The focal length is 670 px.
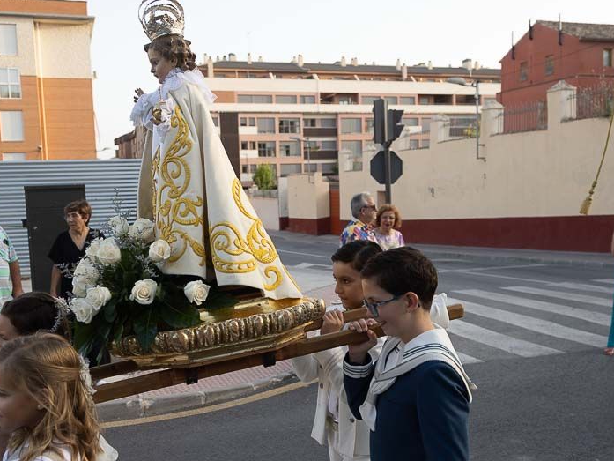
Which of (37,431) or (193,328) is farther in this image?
(193,328)

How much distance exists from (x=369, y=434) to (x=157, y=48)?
179 cm

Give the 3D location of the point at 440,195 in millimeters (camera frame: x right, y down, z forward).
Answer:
(5241, -1371, 26418)

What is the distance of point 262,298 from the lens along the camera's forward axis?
8.47 ft

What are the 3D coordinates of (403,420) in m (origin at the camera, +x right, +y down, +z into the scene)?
(0.31, 0.62, 2.18)

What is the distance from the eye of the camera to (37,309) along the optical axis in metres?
2.53

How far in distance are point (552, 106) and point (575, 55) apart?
71.4 feet

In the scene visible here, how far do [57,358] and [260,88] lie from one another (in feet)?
235

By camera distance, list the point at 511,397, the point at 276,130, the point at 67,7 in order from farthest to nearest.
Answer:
1. the point at 276,130
2. the point at 67,7
3. the point at 511,397

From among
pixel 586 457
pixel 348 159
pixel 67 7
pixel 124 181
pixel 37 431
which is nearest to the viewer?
pixel 37 431

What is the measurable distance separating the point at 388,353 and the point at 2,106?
46.0 metres

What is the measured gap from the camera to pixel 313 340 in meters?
2.51

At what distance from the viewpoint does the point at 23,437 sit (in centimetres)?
188

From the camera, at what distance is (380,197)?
30477 millimetres

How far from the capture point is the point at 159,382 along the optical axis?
2.30 m

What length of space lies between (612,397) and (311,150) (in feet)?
223

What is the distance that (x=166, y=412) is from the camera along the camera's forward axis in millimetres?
5888

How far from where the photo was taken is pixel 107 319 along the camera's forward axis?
235cm

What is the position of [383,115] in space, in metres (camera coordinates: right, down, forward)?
(1.36, -2.04, 12.01)

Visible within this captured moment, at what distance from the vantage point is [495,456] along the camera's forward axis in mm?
4631

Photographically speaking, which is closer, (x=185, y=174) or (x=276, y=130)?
(x=185, y=174)

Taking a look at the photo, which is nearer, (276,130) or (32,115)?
(32,115)

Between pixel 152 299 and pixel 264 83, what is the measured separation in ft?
235
